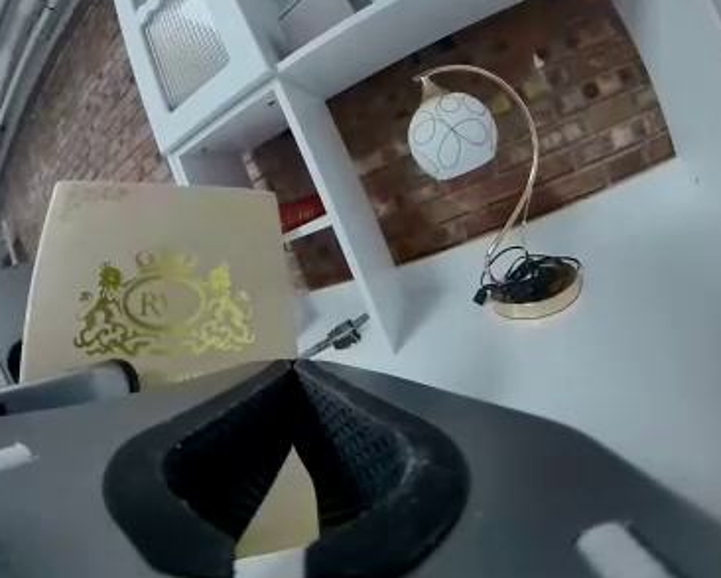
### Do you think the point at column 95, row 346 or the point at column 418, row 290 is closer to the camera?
point at column 95, row 346

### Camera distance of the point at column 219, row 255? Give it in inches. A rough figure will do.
7

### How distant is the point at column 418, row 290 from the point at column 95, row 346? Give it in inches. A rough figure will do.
23

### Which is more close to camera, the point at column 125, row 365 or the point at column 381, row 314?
point at column 125, row 365

